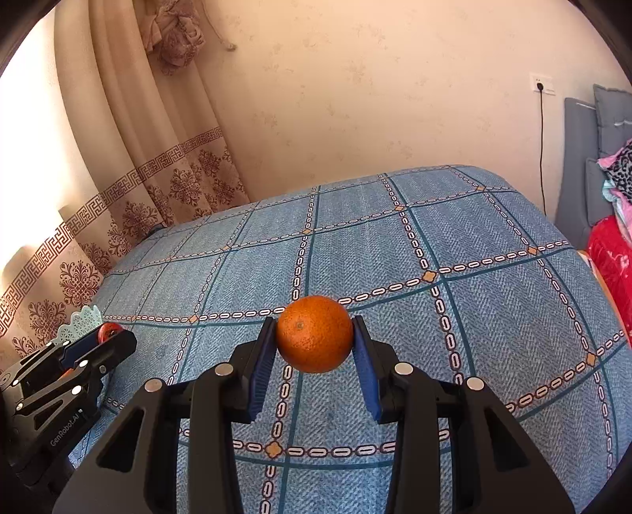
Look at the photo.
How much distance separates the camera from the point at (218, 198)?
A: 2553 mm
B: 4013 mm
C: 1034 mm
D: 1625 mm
C
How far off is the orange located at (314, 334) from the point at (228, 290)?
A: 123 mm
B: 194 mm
B
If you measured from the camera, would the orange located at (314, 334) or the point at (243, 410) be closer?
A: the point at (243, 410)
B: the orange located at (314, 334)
A
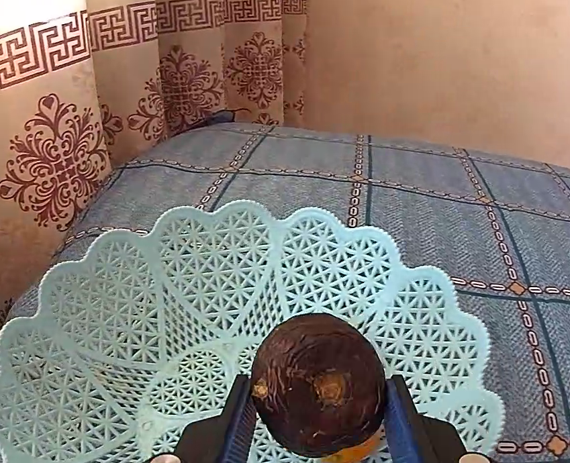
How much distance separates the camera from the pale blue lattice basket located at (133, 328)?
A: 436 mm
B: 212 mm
B
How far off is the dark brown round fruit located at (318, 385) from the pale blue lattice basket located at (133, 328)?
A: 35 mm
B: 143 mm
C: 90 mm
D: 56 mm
B
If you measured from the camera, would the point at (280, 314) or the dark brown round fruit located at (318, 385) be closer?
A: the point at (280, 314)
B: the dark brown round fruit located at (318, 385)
B
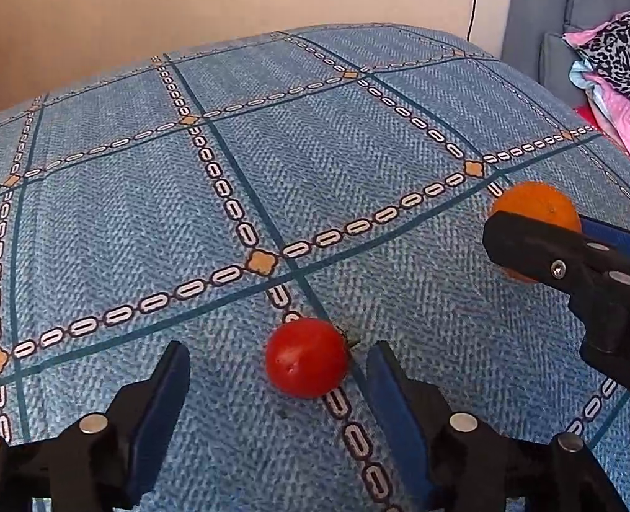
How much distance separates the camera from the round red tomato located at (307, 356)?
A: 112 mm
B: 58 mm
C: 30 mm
A
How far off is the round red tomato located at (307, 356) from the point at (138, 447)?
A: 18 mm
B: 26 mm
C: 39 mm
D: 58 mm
D
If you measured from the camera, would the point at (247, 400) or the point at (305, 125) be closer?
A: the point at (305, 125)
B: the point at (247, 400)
B
